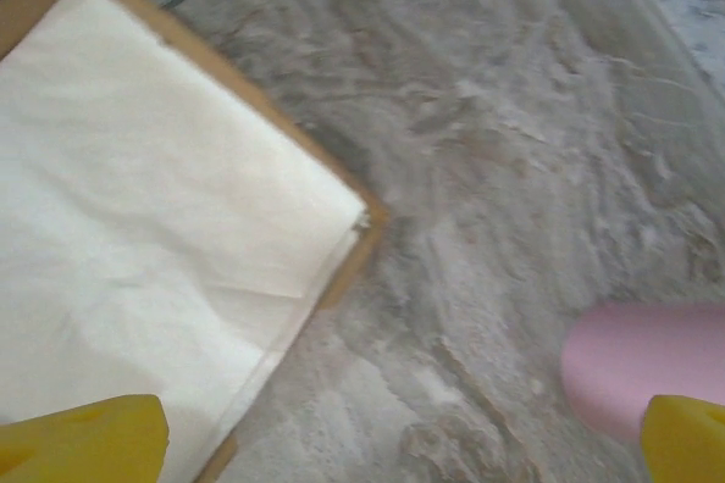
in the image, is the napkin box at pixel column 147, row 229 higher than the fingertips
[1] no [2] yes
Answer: 2
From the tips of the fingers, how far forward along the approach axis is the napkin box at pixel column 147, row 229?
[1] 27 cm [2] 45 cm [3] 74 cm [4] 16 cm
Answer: 4
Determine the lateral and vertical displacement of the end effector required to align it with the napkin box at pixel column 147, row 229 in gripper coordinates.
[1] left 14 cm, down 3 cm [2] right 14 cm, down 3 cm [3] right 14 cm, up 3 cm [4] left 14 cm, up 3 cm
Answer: 1
